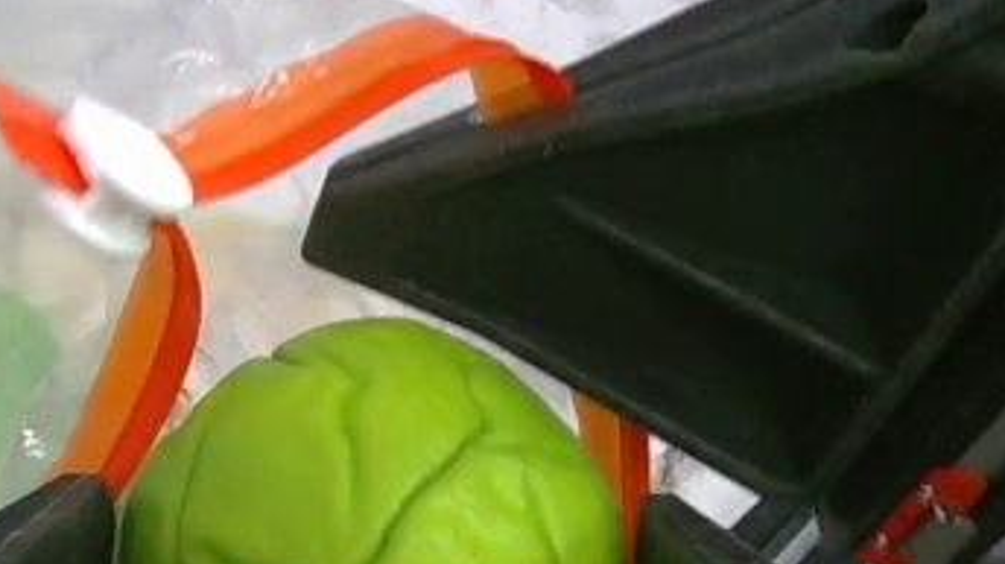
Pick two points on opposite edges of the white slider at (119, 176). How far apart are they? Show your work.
True size ≈ 1.5 cm
Endpoints: (85, 240), (147, 127)
Size in the image = sqrt((147 - 85)^2 + (240 - 127)^2) = 129 px
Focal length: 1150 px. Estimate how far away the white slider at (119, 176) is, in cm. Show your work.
Distance = focal length * true size / size in the image = 1150 * 1.5 / 129 = 13.4 cm
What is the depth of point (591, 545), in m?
0.132
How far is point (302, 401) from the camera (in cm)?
13.4
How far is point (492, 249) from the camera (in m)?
0.159
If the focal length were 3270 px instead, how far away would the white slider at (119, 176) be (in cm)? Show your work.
Distance = focal length * true size / size in the image = 3270 * 1.5 / 129 = 38.0 cm
